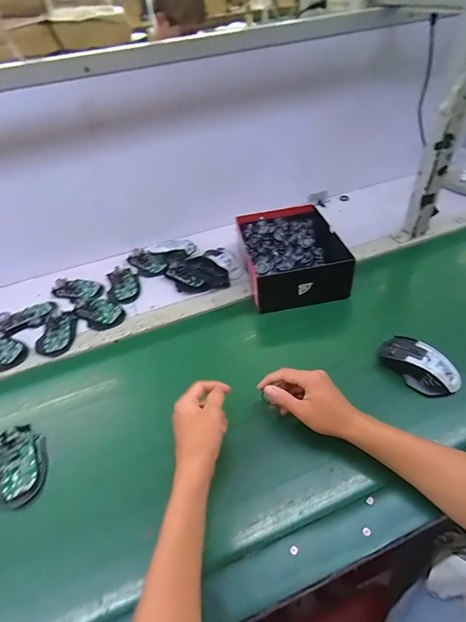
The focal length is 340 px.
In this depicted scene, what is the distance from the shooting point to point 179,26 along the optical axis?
4.191 ft

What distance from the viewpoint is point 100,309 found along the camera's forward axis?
0.703 m

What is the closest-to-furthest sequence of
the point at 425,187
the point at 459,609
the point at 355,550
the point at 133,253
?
the point at 355,550
the point at 459,609
the point at 425,187
the point at 133,253

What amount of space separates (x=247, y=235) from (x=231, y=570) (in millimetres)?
596

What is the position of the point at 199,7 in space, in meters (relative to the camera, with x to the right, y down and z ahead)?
(-0.118, -1.082, 1.222)

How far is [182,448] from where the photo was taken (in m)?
0.404

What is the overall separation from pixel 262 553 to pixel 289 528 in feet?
0.131

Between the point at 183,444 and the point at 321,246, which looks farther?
the point at 321,246

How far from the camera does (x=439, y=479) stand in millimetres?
397

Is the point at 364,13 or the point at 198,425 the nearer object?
the point at 198,425

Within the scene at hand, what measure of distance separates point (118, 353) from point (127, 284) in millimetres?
202

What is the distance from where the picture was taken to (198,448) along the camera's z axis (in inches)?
15.61

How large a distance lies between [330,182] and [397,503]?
1.129m

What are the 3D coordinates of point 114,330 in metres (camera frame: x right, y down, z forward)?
(-0.230, 0.038, 0.666)

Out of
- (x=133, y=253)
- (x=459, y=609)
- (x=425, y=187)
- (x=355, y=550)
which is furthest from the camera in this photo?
(x=133, y=253)

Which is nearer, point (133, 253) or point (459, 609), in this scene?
point (459, 609)

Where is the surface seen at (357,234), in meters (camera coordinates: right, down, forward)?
(0.324, -0.199, 0.894)

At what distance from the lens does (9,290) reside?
2.609 feet

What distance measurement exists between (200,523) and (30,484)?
0.856ft

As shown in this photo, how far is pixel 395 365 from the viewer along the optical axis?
526mm

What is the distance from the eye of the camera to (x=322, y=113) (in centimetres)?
103.9

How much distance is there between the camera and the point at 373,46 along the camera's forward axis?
0.741 metres

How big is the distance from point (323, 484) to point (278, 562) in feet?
0.338
